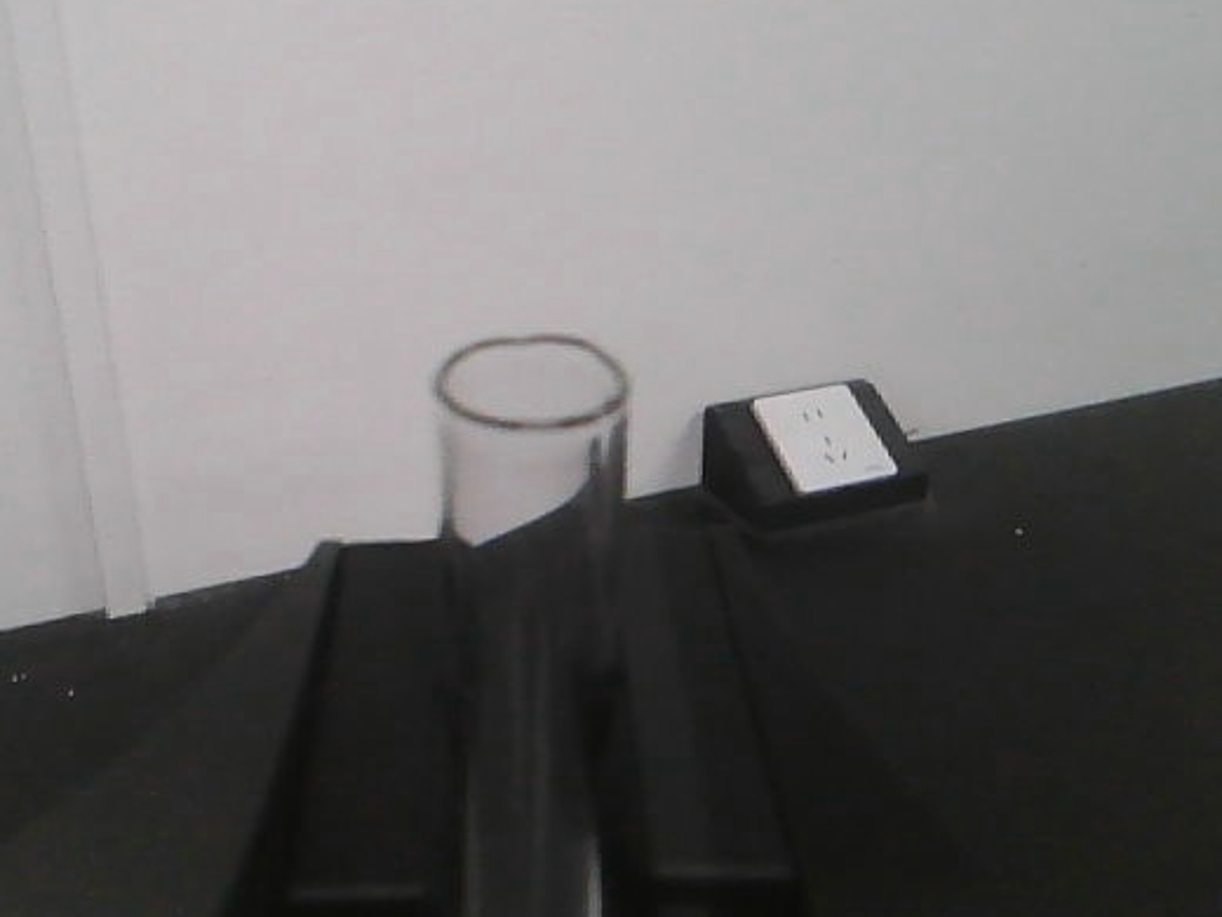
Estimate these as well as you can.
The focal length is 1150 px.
Could a parallel gripper set to 0.2 meters close around the wall socket box at (x=797, y=457)?
Answer:
Yes
At what distance from the camera does the wall socket box at (x=797, y=457) appear? Round it.
Answer:
Approx. 0.86 meters
What's the physical length of the wall socket box at (x=797, y=457)? Round it.
Answer:
Approx. 0.15 meters
